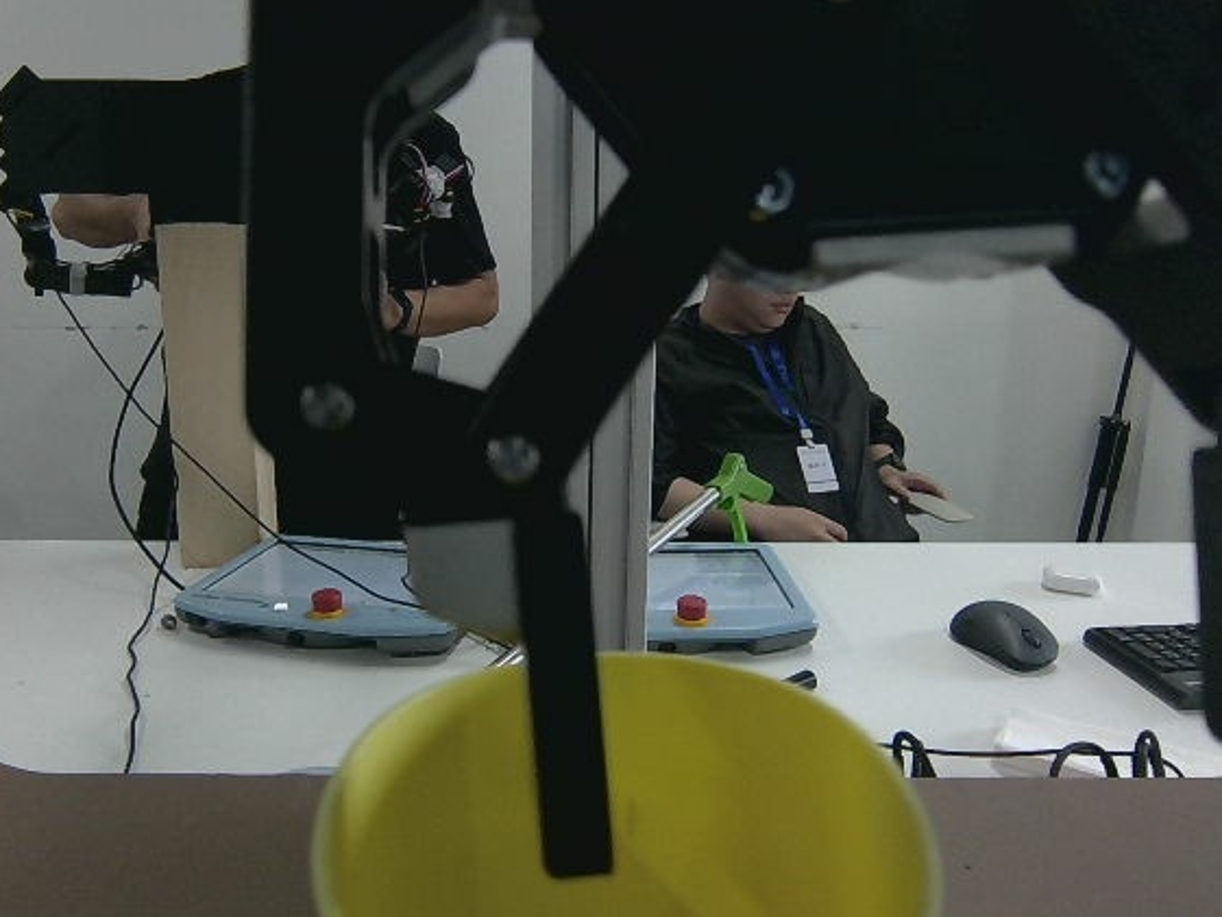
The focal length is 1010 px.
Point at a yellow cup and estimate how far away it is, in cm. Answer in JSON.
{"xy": [763, 817], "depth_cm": 13.9}
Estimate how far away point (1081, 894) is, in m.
0.481
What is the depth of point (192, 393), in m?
1.155
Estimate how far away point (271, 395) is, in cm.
12.1
